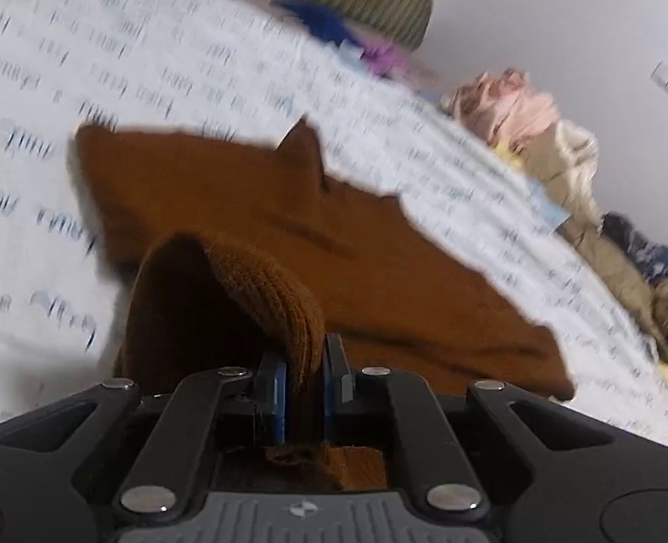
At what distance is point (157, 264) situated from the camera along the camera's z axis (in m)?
0.153

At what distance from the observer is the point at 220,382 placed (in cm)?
9.5

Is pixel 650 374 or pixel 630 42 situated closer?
pixel 650 374

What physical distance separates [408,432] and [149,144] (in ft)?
1.121

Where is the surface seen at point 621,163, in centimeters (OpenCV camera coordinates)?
(136.8, -47.4, 215.7)

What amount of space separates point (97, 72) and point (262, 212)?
19.9cm

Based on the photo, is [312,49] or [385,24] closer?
[312,49]

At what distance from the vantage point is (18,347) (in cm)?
19.5

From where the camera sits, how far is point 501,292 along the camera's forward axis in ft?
1.836

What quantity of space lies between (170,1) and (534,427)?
0.725 meters

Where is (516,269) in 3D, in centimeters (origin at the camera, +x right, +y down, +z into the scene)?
(23.6, 0.1, 64.6)

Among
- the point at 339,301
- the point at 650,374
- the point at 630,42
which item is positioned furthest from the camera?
the point at 630,42

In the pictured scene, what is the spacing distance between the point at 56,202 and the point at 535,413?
0.280 meters

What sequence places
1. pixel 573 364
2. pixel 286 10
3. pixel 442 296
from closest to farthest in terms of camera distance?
pixel 442 296
pixel 573 364
pixel 286 10

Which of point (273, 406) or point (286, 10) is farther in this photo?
point (286, 10)

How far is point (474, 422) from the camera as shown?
0.090 m

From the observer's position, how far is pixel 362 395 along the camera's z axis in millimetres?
103

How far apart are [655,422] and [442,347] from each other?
0.398 metres

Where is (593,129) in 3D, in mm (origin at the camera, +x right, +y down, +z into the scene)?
(1247, -645, 2194)

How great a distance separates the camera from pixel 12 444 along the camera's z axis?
6.9cm

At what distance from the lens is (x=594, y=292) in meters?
0.715

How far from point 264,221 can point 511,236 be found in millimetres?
460

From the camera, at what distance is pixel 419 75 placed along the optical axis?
1896 millimetres
